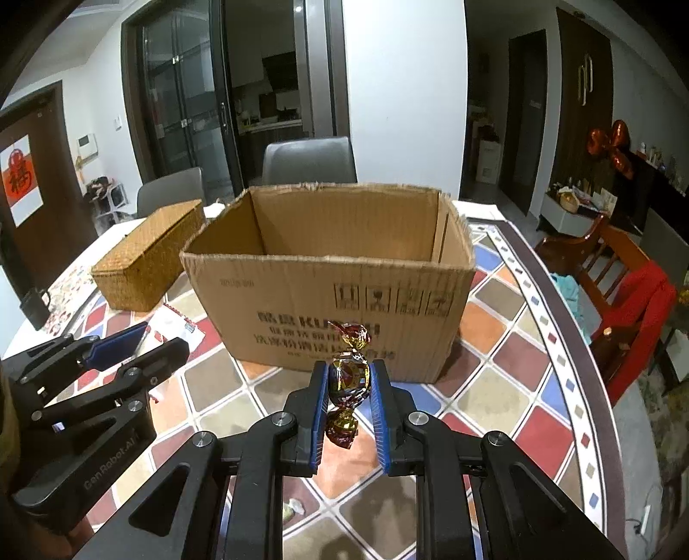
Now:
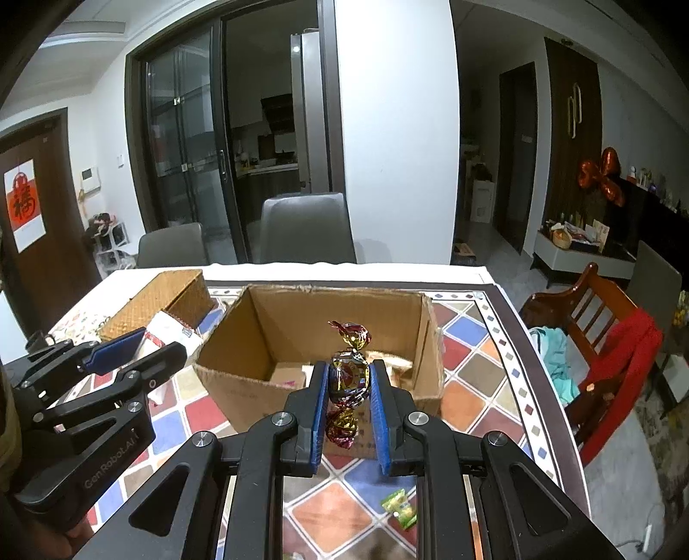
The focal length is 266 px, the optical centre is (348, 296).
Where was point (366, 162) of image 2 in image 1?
[371, 110]
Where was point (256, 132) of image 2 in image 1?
[257, 91]
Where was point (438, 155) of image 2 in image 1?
[445, 106]
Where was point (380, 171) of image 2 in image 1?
[385, 119]
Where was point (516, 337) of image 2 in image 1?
[532, 268]
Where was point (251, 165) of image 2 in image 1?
[252, 122]
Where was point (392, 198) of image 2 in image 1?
[398, 146]
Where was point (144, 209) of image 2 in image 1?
[143, 168]
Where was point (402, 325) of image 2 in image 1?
[417, 227]
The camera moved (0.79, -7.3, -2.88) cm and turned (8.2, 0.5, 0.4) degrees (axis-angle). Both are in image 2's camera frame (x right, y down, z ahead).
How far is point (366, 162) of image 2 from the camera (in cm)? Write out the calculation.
Same point in image 1: (371, 110)
Lens distortion: too large to triangulate
Depth by eye ≈ 122.6 cm
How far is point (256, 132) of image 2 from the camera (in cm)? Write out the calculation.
Same point in image 1: (257, 91)
Lens distortion: too large to triangulate
Depth by eye ≈ 310.8 cm
